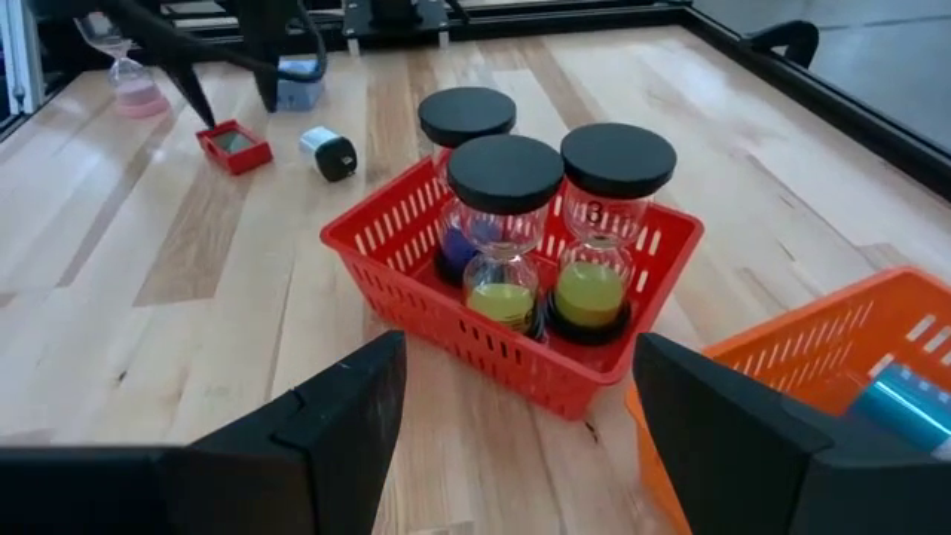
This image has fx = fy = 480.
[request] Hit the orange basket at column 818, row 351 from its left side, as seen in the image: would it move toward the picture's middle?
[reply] No
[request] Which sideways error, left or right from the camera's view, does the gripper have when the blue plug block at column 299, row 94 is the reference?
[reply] Right
